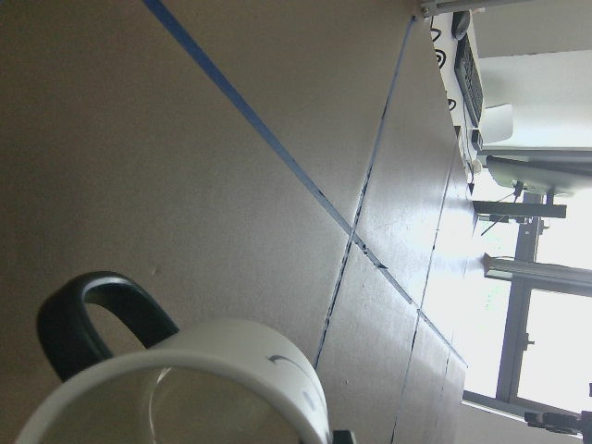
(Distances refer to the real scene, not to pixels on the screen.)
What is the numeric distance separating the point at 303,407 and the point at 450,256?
0.95 m

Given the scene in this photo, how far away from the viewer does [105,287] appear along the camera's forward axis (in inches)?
6.29

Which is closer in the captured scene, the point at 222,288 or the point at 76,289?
the point at 76,289

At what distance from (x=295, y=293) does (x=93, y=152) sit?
242 mm

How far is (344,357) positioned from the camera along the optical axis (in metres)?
0.53

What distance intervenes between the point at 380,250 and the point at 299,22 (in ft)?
1.08

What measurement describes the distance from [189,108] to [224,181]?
59mm

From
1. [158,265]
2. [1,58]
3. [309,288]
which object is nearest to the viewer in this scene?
[1,58]

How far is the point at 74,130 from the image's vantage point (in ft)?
0.70

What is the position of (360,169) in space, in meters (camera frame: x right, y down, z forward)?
(0.077, -0.065, 0.512)

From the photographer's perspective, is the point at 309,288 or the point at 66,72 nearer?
the point at 66,72

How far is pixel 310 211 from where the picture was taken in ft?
1.38

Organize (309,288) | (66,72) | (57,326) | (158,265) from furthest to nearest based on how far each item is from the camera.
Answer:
(309,288) > (158,265) > (66,72) > (57,326)

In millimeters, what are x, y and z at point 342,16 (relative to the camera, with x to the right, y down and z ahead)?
(48, -212, 437)

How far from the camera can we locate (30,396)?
8.14 inches

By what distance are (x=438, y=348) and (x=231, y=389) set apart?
90.5cm

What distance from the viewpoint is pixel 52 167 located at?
0.20 metres

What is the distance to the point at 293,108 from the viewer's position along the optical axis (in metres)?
0.38

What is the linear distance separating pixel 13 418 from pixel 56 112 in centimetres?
14.6

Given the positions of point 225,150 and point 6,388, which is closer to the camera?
point 6,388

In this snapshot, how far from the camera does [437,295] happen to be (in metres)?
0.93

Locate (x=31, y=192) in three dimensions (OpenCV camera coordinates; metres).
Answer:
(-0.122, -0.014, 0.199)

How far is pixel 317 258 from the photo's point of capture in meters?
0.45
